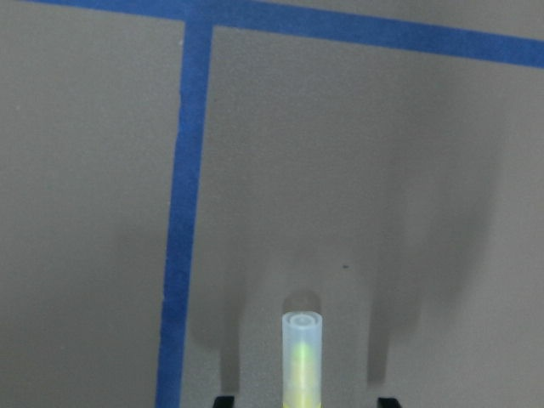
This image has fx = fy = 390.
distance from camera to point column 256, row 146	6 inches
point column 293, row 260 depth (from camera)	6 inches
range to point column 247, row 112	6 inches
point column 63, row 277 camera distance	6 inches
